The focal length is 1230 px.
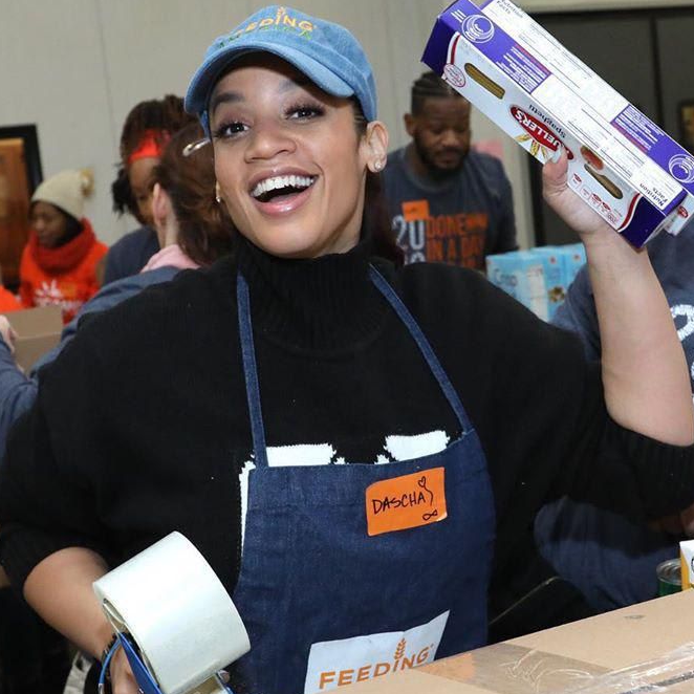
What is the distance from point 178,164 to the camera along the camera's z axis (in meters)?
2.19

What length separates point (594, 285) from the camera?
1.40 metres

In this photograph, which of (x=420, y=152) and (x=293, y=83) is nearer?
(x=293, y=83)

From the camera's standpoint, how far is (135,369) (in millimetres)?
1315

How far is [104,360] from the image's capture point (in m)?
1.33

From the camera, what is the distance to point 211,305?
4.48 ft

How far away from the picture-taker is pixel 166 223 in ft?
8.11

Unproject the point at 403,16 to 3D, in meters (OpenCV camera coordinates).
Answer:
(0.32, -1.89, 7.04)

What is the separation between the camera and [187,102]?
141cm

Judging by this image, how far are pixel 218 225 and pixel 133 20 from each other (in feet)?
15.7

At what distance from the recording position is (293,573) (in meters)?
1.26

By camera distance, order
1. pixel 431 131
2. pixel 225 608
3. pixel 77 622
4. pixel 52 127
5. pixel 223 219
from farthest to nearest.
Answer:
pixel 52 127, pixel 431 131, pixel 223 219, pixel 77 622, pixel 225 608

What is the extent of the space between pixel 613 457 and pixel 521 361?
0.53 ft

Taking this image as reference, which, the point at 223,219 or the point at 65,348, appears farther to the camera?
the point at 223,219

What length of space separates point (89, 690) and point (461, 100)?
352cm

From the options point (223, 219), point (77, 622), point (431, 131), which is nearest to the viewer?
point (77, 622)

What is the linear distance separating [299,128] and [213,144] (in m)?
0.12

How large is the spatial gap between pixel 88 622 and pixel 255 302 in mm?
383

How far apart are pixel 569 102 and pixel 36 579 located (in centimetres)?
77

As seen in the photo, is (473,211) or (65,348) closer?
(65,348)

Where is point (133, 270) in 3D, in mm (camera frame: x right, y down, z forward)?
(-595, -212, 3483)

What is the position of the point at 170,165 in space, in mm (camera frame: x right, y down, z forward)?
(-316, -326, 2232)

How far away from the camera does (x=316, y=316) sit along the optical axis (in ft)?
4.47
